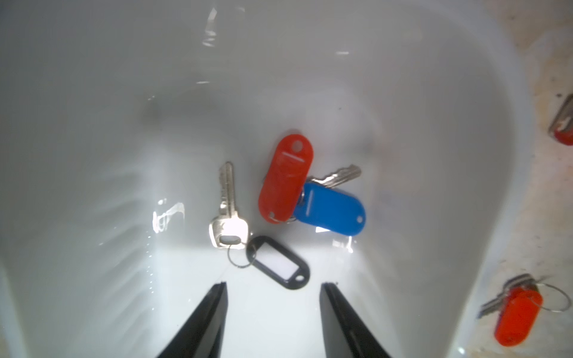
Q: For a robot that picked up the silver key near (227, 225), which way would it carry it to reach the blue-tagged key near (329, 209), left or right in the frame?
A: Right
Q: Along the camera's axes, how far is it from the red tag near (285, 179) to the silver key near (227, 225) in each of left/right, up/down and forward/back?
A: Left by 3.6 centimeters, down by 2.7 centimeters and forward by 2.1 centimeters
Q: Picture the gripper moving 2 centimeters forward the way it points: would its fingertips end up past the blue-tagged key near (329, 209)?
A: Nope
